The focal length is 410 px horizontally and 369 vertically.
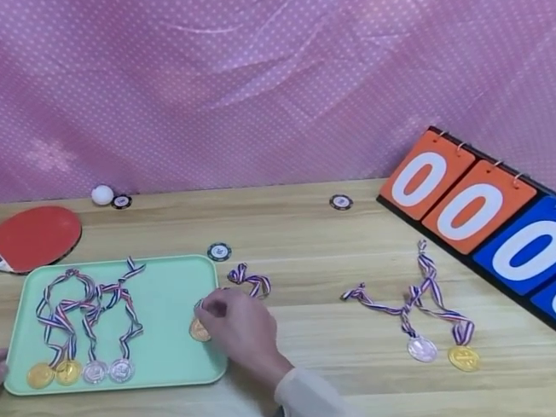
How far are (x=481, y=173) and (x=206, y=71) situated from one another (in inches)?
16.36

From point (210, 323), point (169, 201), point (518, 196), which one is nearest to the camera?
point (210, 323)

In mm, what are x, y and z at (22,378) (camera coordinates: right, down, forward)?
(-341, 256, 481)

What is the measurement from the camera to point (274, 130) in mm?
670

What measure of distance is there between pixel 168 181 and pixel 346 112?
12.79 inches

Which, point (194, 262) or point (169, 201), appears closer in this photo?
point (194, 262)

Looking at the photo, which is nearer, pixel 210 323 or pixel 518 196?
pixel 210 323

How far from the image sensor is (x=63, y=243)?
0.64 m

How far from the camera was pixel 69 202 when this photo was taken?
2.358ft

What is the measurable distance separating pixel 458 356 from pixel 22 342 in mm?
600

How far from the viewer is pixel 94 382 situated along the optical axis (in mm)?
497

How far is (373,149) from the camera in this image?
778mm

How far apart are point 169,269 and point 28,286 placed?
0.743 feet

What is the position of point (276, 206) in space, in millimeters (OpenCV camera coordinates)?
(-4, -3, 765)

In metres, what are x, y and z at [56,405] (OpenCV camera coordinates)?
(-0.287, 0.289, 0.478)

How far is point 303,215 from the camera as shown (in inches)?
29.74

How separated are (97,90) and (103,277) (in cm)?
31.2

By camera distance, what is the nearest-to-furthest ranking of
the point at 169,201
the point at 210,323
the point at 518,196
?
the point at 210,323 → the point at 518,196 → the point at 169,201

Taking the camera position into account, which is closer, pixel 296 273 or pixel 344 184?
pixel 296 273

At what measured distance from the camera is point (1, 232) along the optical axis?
2.102 ft

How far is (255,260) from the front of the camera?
2.183 feet

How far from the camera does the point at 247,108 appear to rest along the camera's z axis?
615 mm

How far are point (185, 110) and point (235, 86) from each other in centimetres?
8.5
